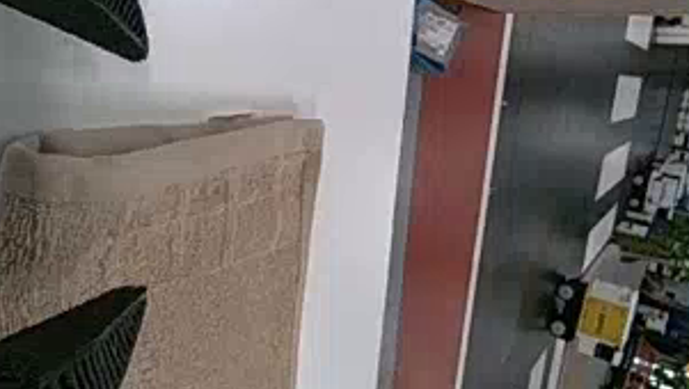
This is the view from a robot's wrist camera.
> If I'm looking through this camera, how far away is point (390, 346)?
2.42 m.
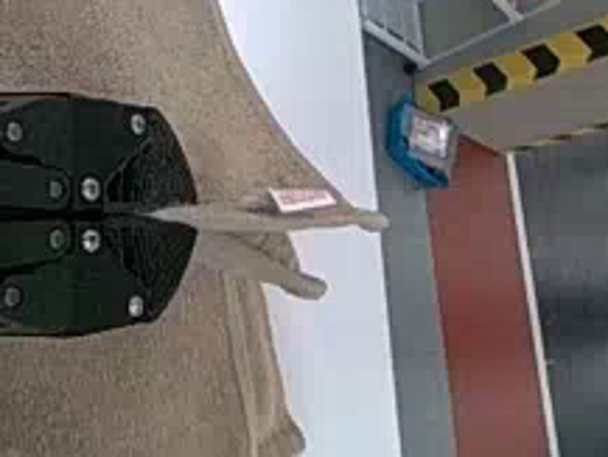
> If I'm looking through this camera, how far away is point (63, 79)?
0.27 m.
